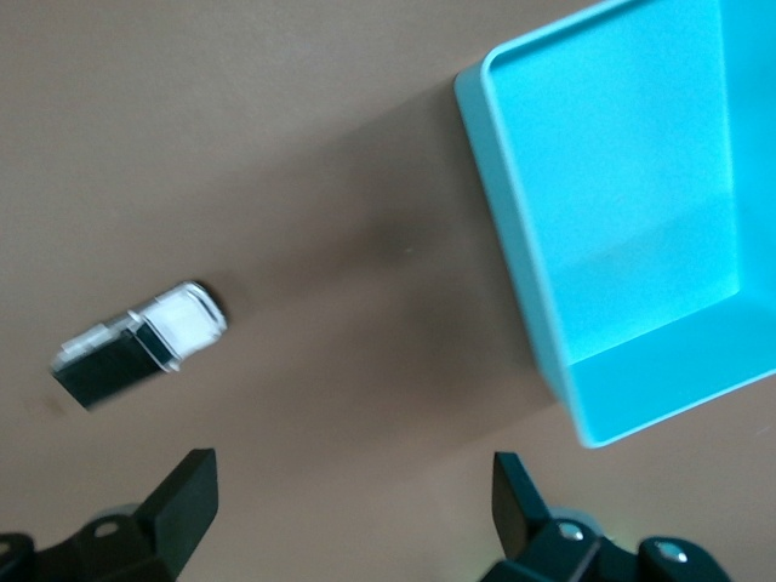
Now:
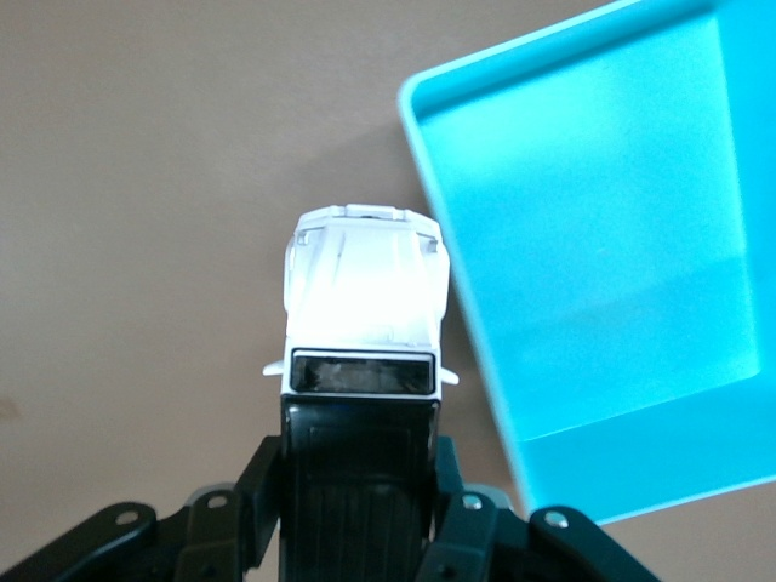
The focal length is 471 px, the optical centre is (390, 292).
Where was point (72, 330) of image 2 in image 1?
[122, 317]
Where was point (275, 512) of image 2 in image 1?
on the gripper
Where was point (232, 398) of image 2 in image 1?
[290, 366]
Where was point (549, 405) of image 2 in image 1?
[575, 337]
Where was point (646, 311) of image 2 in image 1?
[654, 246]
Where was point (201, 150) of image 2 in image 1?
[254, 124]
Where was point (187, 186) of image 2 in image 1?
[240, 160]
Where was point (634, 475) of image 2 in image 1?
[659, 385]
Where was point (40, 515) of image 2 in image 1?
[98, 506]
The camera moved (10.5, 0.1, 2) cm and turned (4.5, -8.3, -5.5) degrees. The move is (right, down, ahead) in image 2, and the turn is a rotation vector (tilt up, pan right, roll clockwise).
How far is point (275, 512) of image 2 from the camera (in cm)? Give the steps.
In image 1: it moves with the camera, so can't triangulate
Estimated depth ≈ 14.3 cm
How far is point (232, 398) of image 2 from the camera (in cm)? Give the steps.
In image 1: (290, 366)
Lens distortion: small
Corrected for the turn = (290, 366) rotated by (-4.5, 8.3, 5.5) degrees = (350, 396)
Shift in x = 350 − 232 = 118 px
Pixels from centre = 350 − 390 = -40 px
Depth = (focal length × move right − pixels from centre × move ahead) ÷ shift = (471 × 10.5 − (-40) × 2) ÷ 118 = (4945.5 − (-80)) ÷ 118 = 5025.5 ÷ 118 = 42.6 cm
